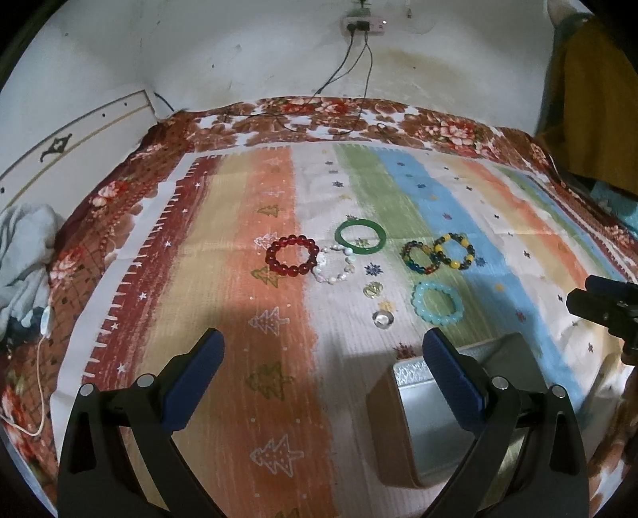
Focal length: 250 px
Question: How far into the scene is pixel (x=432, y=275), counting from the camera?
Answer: 31.1cm

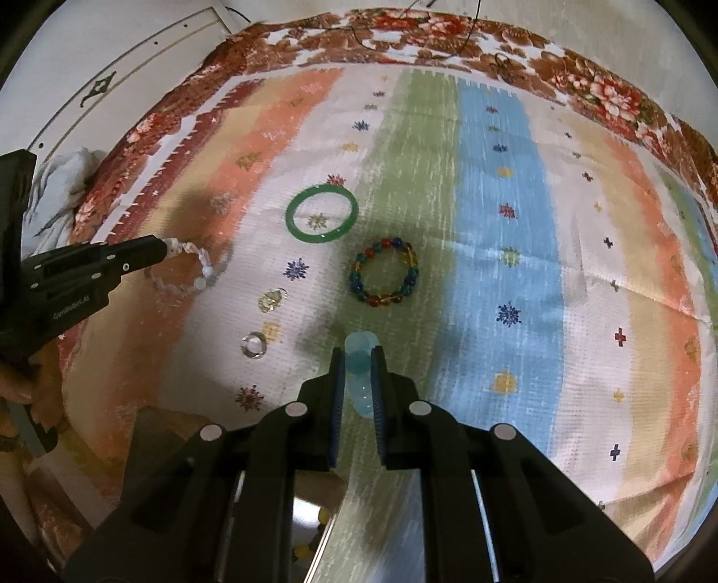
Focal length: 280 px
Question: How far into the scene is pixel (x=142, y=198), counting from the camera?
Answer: 32.7cm

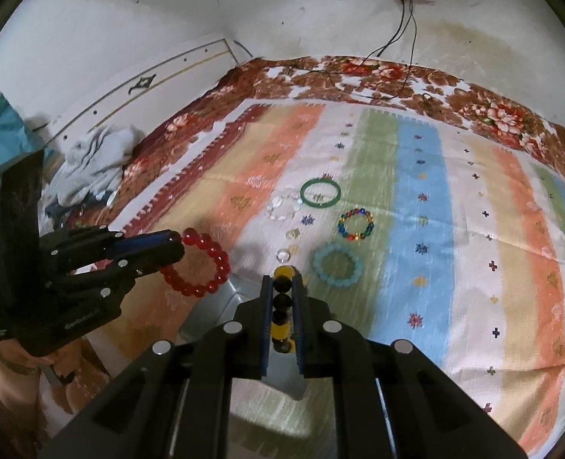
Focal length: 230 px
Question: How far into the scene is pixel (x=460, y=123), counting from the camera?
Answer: 52.9cm

